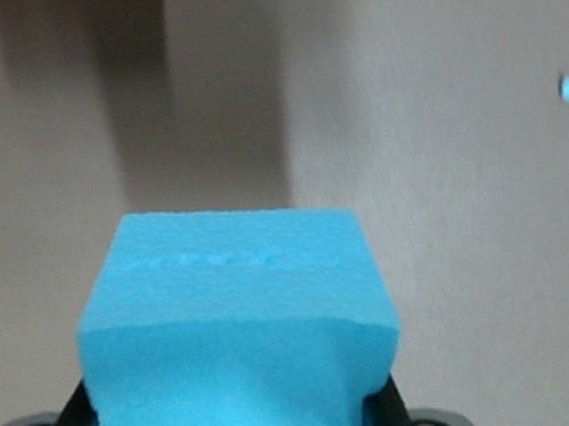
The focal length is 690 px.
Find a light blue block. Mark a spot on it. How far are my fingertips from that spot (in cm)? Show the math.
Where the fingertips would meet: at (242, 369), depth ≈ 16.4 cm
Light blue block: at (238, 334), depth ≈ 12.1 cm
Forward = object depth - fingertip depth = 12.1 - 16.4 = -4.3 cm
Right of the fingertips ≈ 0.2 cm
Down from the fingertips ≈ -2.2 cm
Straight-line distance = √(forward² + right² + down²) = √((-4.3)² + 0.2² + (-2.2)²) = 4.8 cm
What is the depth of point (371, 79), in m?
0.262
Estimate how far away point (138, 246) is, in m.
0.150
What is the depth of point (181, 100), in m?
0.263
